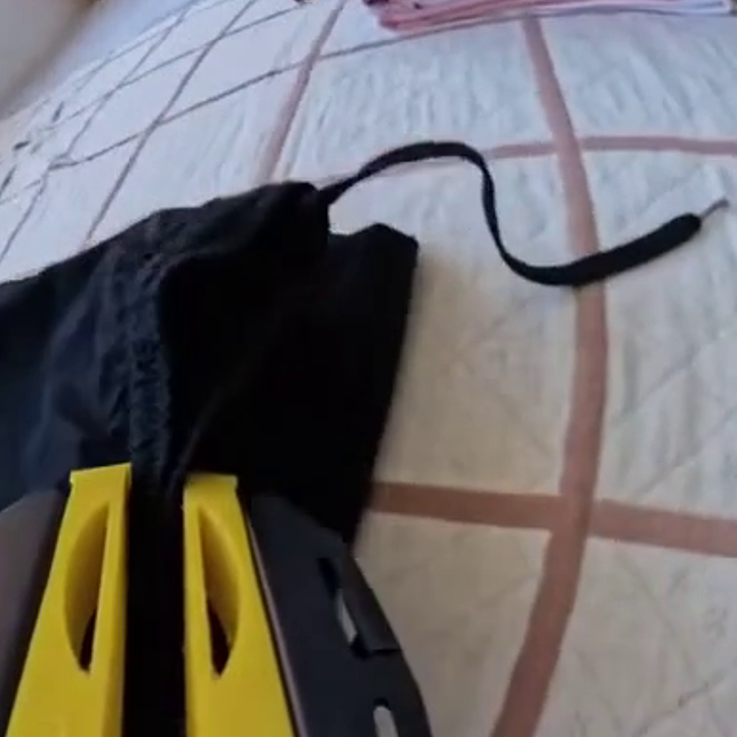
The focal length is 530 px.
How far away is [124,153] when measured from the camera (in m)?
0.518

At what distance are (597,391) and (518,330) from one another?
41mm

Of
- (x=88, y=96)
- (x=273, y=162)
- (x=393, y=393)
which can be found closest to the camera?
(x=393, y=393)

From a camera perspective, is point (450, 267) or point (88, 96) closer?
point (450, 267)

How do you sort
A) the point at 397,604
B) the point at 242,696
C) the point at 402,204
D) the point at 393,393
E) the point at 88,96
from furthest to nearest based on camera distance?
the point at 88,96
the point at 402,204
the point at 393,393
the point at 397,604
the point at 242,696

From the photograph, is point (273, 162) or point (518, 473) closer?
point (518, 473)

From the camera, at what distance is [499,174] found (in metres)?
0.286

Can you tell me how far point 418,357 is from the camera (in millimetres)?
233

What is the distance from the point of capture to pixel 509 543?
177 millimetres

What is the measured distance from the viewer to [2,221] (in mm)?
604

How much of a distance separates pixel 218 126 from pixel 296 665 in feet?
1.558

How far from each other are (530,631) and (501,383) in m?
0.091

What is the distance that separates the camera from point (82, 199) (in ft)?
1.639

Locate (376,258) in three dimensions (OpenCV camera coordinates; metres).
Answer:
(0.005, -0.048, 0.242)

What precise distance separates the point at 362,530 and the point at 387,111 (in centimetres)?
28.5

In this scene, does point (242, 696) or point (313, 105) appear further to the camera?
point (313, 105)

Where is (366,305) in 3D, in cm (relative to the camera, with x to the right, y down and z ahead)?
(0.0, -2.6, 23.0)

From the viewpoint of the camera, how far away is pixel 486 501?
18.8cm

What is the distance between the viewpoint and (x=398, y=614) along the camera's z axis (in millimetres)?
175

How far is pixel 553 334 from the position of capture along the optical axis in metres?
0.218

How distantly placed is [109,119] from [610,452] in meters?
0.684

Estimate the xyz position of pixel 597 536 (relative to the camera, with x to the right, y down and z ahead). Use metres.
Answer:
(0.077, 0.048, 0.169)

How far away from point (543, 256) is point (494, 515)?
11.9 cm
